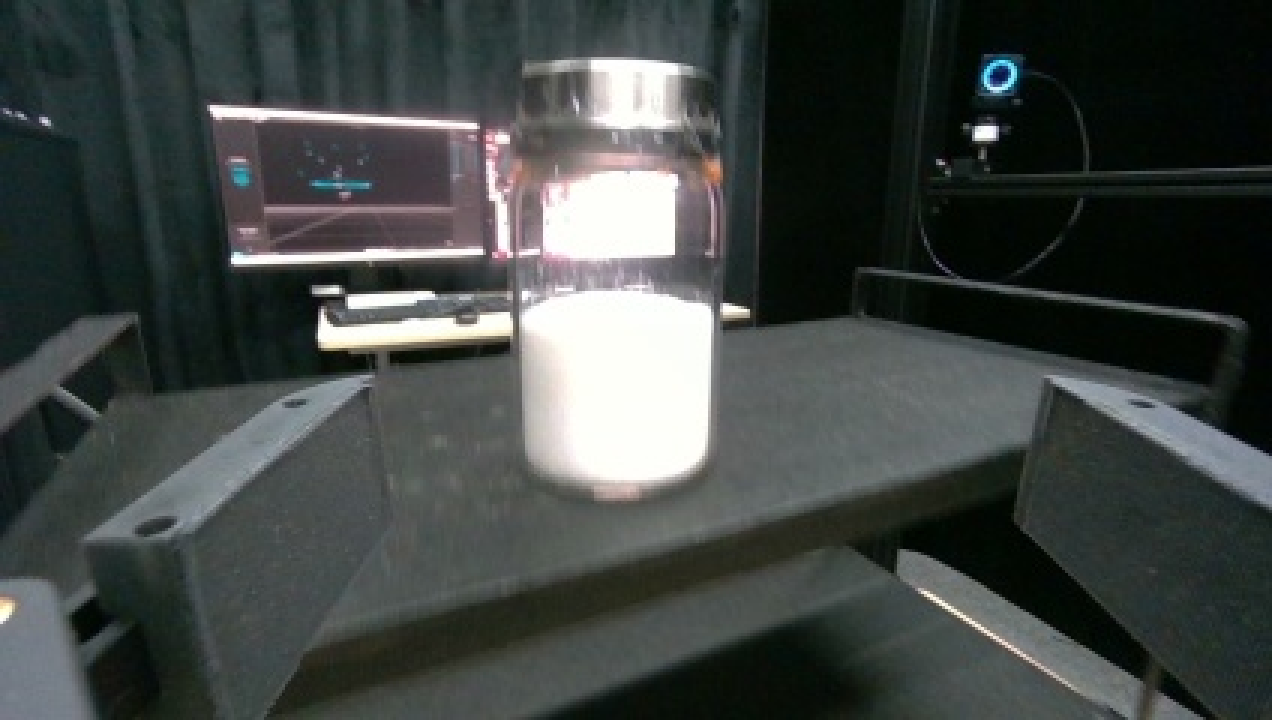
1. Determine whether the monitor located at (352, 187) is narrower than 0.3 m.
Nope
2. The monitor located at (352, 187) — how long is it in m? Leave out the unit.
0.70
3. Estimate how far from the lens the monitor located at (352, 187) is. [m] Leave out the unit.
1.77
